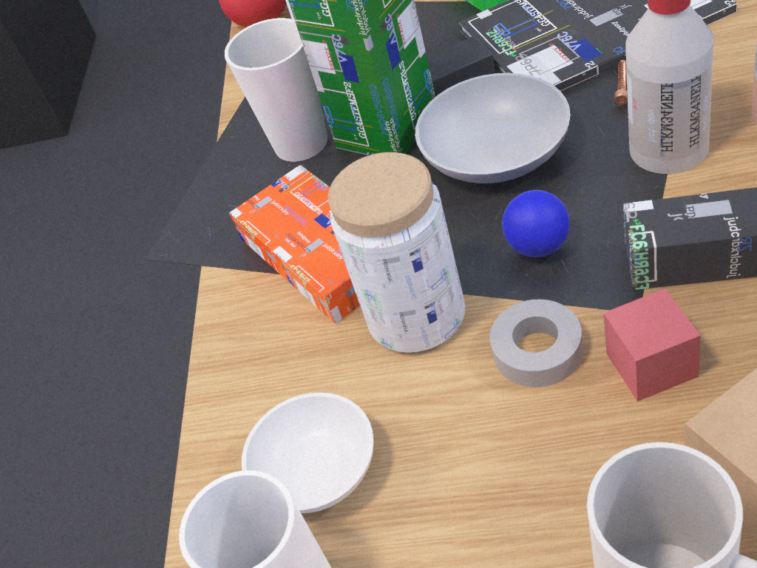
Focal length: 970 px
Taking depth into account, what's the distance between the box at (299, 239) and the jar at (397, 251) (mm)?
161 mm
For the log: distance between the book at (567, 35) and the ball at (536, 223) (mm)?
282 mm
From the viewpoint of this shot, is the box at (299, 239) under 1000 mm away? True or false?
True
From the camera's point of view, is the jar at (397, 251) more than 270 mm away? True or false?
True
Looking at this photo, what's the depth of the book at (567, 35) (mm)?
916 mm
